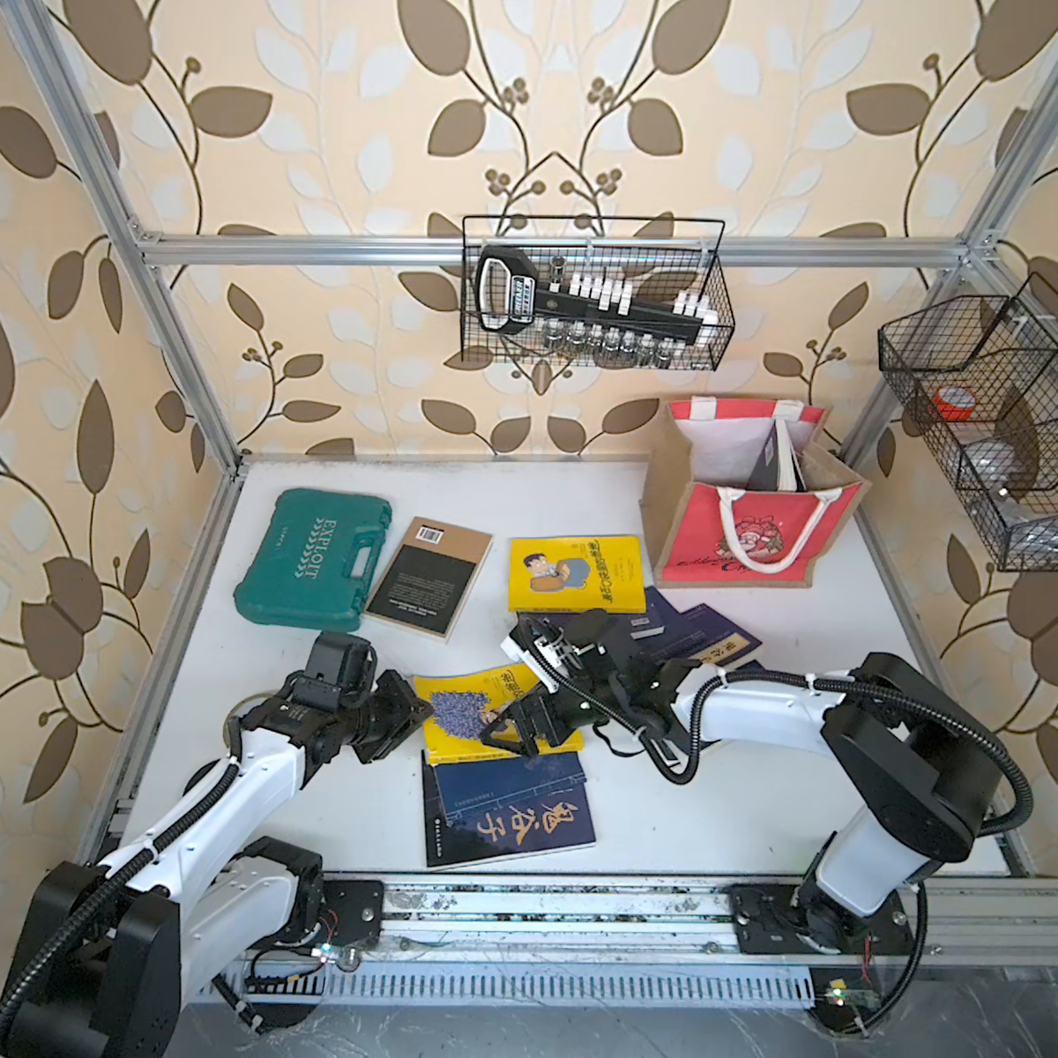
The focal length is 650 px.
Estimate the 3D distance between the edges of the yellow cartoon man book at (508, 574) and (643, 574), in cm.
21.3
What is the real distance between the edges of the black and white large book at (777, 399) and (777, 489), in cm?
15.2
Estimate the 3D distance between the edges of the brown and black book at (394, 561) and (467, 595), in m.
0.136
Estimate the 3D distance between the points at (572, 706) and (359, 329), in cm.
67.5
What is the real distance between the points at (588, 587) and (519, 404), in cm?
36.0
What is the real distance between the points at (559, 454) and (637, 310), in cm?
43.9
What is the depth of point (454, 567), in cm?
104.9
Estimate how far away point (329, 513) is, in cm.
107.7
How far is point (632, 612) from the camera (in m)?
0.968
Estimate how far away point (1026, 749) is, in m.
0.834
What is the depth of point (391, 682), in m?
0.771
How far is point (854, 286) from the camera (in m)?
0.985
